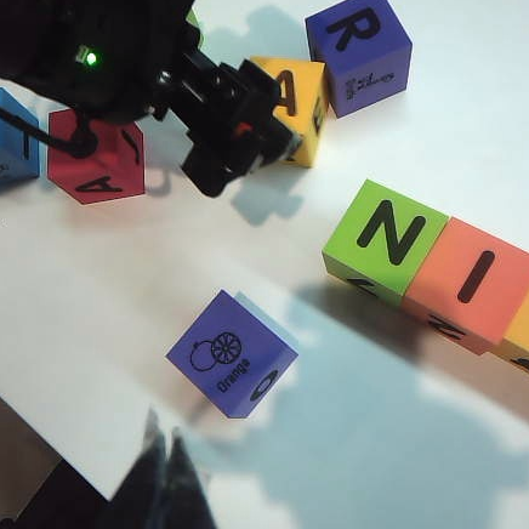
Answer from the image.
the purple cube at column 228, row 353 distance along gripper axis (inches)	6.9
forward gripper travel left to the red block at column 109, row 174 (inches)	11.3
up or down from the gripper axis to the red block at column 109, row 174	down
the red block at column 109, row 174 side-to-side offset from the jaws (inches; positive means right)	-2.9
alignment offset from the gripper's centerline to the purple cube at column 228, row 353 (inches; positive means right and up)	0.4, -5.6
